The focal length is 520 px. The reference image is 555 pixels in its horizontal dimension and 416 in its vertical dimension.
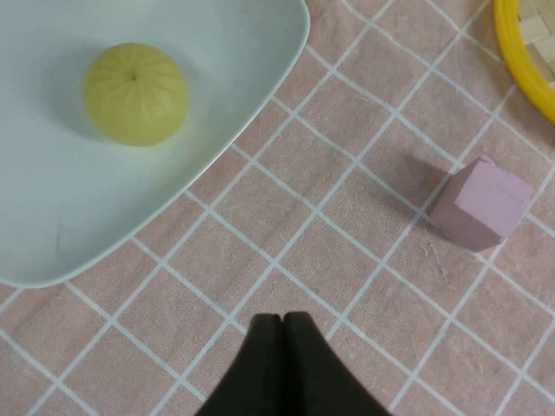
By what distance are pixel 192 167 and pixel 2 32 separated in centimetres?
14.6

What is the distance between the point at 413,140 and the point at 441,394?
0.15 m

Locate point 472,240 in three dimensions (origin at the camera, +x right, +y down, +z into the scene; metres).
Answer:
(0.109, 0.018, 0.299)

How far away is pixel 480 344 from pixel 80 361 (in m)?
0.22

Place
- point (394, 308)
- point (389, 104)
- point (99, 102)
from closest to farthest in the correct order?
point (99, 102)
point (394, 308)
point (389, 104)

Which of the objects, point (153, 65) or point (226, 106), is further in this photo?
point (226, 106)

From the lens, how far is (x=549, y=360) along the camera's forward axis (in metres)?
0.30

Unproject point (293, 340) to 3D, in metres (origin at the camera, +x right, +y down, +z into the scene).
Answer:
(0.003, 0.025, 0.099)

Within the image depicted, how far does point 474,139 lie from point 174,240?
192 millimetres

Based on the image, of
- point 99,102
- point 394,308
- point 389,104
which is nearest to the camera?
point 99,102

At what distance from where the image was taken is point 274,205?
306 mm

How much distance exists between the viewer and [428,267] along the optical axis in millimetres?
305

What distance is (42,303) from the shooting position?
278 mm

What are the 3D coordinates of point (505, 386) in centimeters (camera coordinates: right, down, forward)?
(12.4, 9.7, 29.0)

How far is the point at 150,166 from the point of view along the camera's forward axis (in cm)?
30.0

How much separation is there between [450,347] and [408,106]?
0.15 metres

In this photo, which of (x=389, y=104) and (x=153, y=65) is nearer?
(x=153, y=65)

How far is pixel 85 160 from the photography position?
298mm

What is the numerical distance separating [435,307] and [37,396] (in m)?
0.22

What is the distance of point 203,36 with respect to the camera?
1.069 feet

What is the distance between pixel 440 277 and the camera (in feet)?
1.00

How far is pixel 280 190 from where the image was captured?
30.9 cm

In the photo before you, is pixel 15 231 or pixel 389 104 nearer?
pixel 15 231
